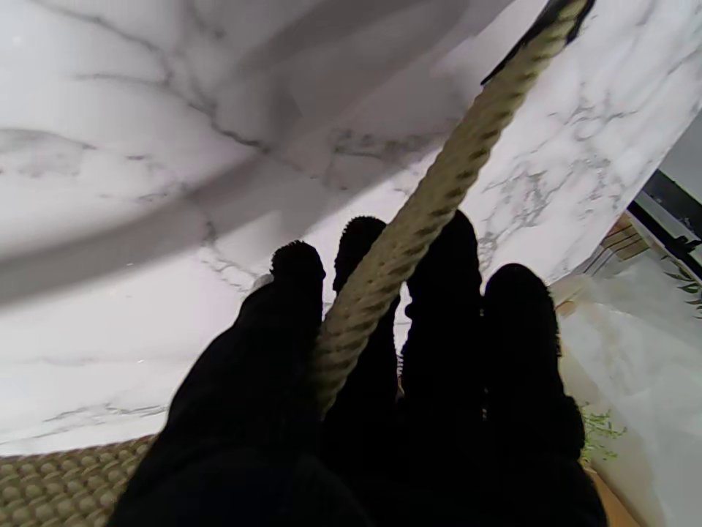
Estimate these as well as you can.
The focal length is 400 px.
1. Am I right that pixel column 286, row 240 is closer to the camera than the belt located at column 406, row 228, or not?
no
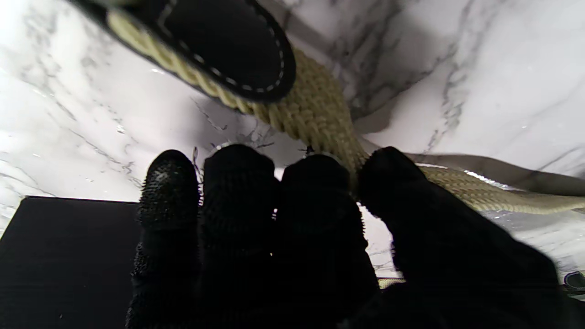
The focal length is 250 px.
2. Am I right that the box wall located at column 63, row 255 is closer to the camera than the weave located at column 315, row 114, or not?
no
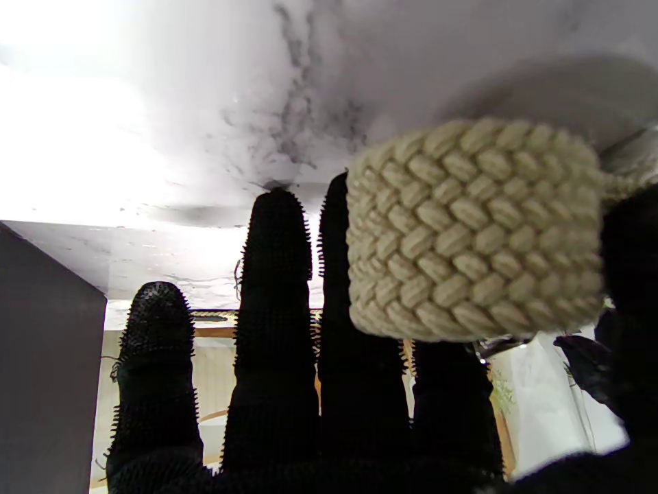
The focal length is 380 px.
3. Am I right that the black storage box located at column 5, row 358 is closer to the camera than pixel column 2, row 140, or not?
no
